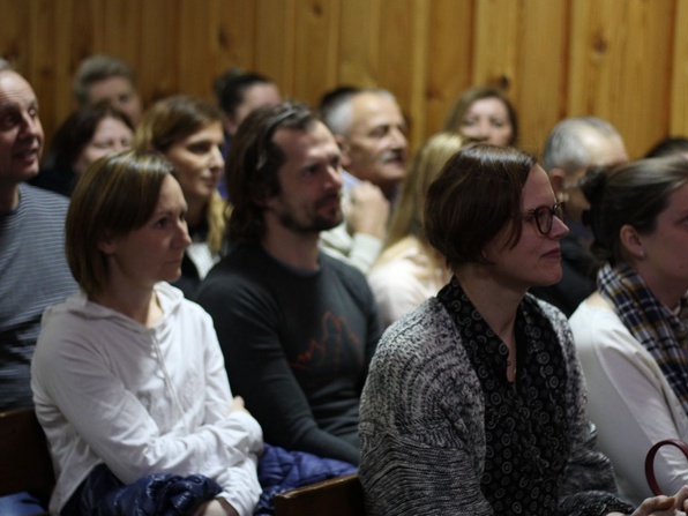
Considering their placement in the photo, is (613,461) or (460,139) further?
(460,139)

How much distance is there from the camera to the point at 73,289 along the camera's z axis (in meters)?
2.61

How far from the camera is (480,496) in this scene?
1.80 meters

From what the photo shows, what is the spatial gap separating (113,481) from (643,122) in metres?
2.45

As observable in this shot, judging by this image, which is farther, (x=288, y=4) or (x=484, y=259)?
(x=288, y=4)

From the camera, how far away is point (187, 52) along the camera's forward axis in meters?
4.94

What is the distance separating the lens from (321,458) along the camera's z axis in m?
2.40

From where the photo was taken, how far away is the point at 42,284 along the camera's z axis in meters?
2.56

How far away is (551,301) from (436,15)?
1733mm

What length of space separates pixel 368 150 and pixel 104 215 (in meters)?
1.87

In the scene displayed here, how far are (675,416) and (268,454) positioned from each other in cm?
88

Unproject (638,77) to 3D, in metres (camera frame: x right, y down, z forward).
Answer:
(1.03, -0.63, 3.79)

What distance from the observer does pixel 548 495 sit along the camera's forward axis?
1939 millimetres

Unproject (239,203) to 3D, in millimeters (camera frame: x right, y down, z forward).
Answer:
(-268, -139, 2774)

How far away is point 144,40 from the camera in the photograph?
5021mm

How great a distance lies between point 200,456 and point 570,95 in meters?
2.33

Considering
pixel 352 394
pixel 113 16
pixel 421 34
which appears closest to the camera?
pixel 352 394

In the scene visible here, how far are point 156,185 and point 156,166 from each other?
5cm

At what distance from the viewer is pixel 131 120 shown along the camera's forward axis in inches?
162

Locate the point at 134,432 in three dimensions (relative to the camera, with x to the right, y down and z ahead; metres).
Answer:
(-0.40, 0.33, 2.06)

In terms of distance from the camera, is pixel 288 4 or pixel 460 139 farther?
pixel 288 4

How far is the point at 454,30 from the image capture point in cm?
417

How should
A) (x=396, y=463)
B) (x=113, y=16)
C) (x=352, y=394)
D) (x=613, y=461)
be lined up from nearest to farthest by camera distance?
(x=396, y=463), (x=613, y=461), (x=352, y=394), (x=113, y=16)
